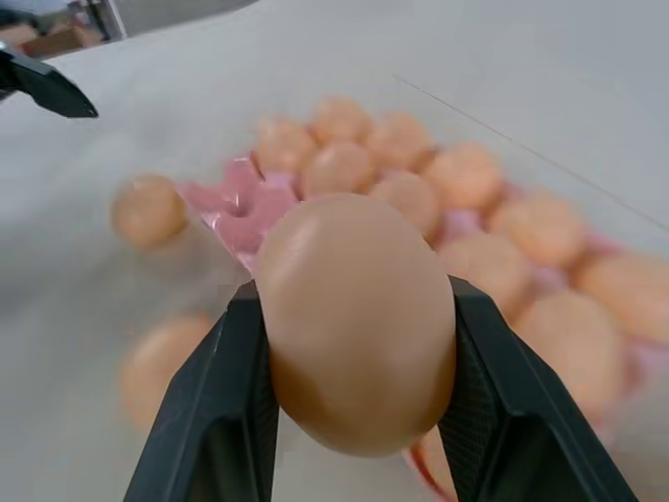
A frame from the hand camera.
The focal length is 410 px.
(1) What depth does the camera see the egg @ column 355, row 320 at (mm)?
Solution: 66
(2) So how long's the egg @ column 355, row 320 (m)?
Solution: 0.047
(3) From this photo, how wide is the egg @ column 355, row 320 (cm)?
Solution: 3.2
